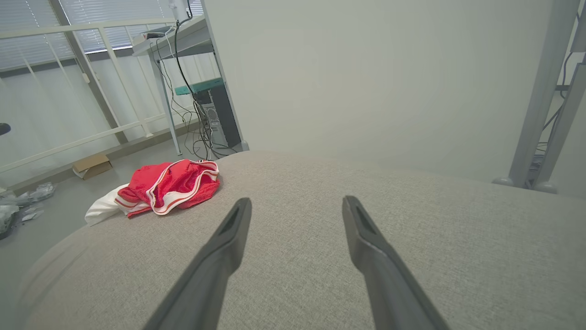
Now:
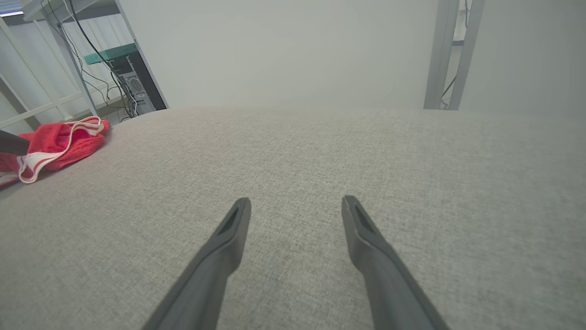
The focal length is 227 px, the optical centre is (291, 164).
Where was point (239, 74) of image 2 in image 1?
[314, 117]
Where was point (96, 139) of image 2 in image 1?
[216, 184]
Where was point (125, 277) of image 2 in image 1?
out of view
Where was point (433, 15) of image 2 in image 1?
[530, 84]
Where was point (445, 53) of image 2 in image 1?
[541, 120]
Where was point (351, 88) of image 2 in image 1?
[431, 142]
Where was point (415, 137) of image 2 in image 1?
[543, 236]
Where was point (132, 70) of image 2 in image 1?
[211, 102]
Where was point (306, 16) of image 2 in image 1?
[391, 74]
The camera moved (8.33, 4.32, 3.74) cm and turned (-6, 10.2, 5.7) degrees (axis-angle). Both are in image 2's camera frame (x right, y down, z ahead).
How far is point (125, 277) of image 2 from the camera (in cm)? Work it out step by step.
Match in image 1: out of view, so can't triangulate
Estimated depth ≈ 12.0 cm
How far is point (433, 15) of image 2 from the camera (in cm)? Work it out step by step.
Match in image 1: (530, 84)
Lens distortion: too large to triangulate
Estimated depth ≈ 40.4 cm
